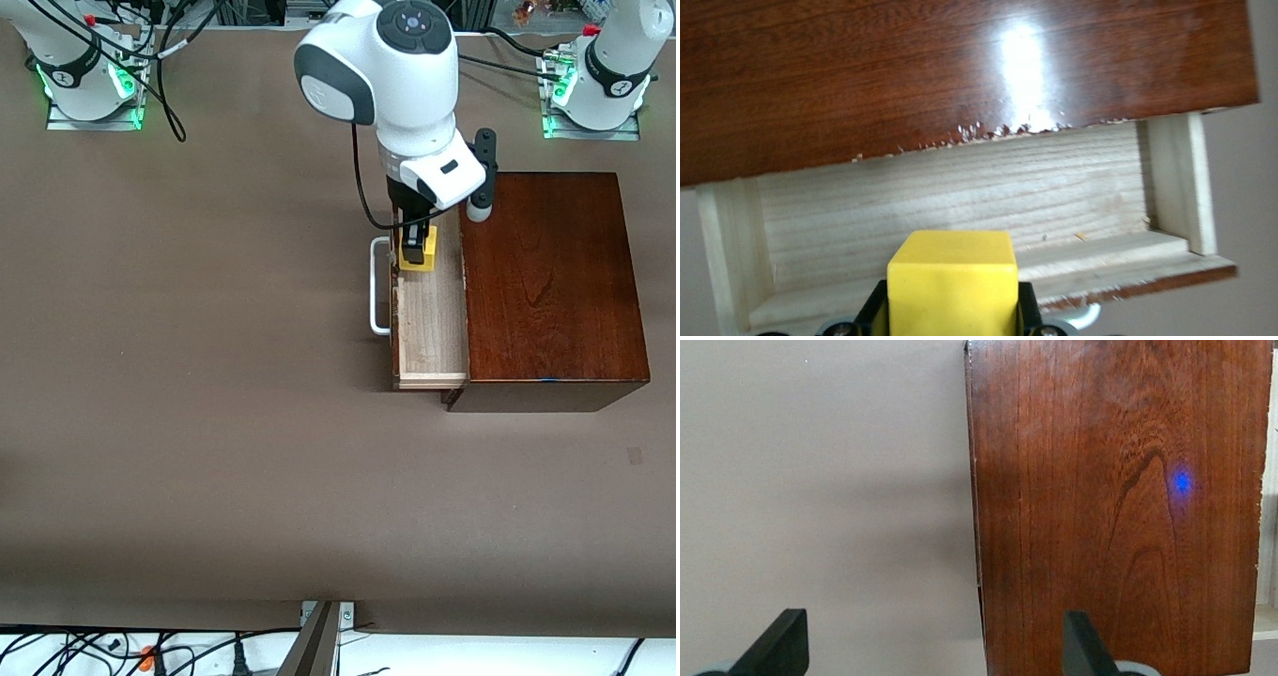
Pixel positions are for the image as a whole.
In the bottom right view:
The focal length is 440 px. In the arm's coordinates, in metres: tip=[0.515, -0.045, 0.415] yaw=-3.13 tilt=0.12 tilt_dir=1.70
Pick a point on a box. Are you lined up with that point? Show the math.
Box: pixel (1117, 495)
Going straight down, the gripper lands at: (951, 437)
Error right in the picture: about 0.148 m
Error up in the picture: about -0.020 m
Picture right, in the arm's axes = (cos(yaw), sin(yaw)) = (cos(-3.13), sin(-3.13)) = (-1.000, -0.012)
Picture up, in the arm's axes = (-sin(yaw), cos(yaw)) = (0.012, -1.000)
Move = error right * picture right + error up * picture up = 0.148 * (-1.000, -0.012) + (-0.020) * (0.012, -1.000) = (-0.148, 0.018) m
New position = tip + move = (0.515, -0.045) + (-0.148, 0.018) = (0.367, -0.027) m
Length of the move = sqrt((-0.148)^2 + 0.018^2) = 0.149 m
Lined up (within 0.02 m)? 0.149 >= 0.02, so no
